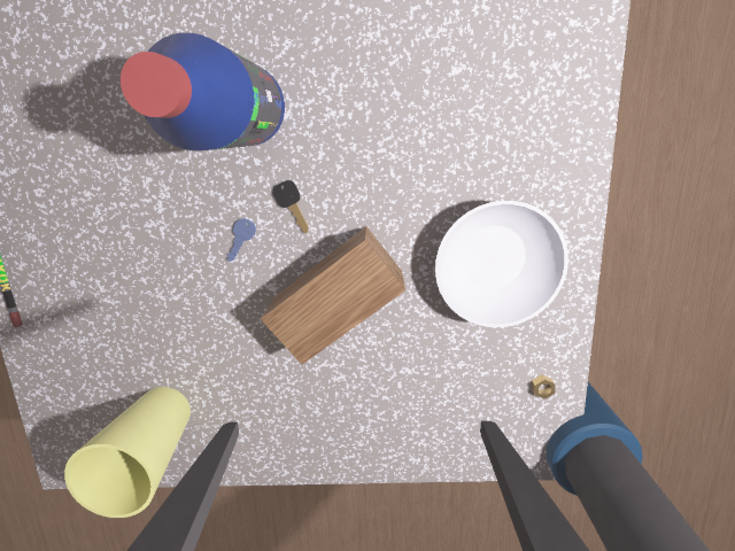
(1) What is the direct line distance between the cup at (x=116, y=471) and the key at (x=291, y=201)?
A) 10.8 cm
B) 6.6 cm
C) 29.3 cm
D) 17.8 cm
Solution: C)
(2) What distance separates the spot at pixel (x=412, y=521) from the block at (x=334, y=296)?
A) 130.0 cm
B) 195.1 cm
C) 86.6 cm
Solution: A)
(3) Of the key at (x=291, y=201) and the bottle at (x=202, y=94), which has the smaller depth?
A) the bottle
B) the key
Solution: A)
